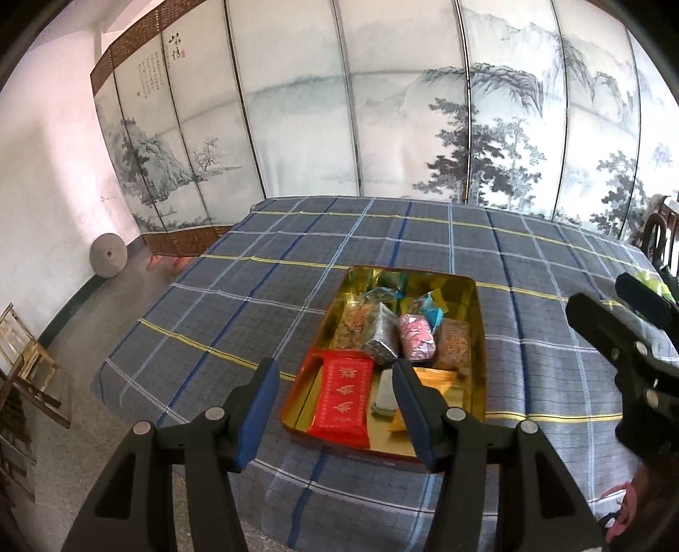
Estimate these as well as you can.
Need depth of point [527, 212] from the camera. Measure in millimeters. 926 millimeters
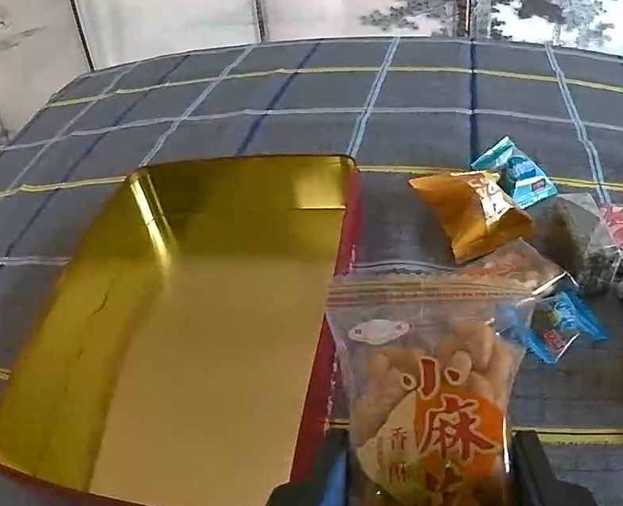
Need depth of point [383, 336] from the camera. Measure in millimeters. 120 millimeters
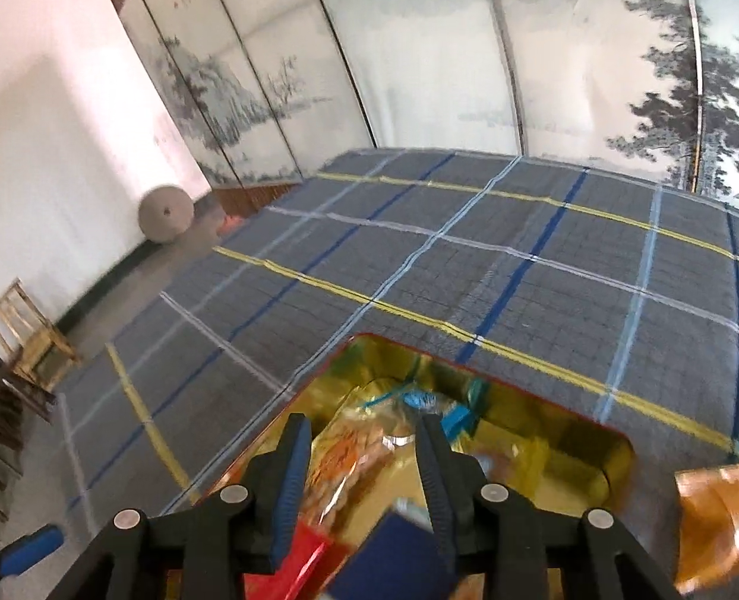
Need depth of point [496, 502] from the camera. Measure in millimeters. 67 millimeters
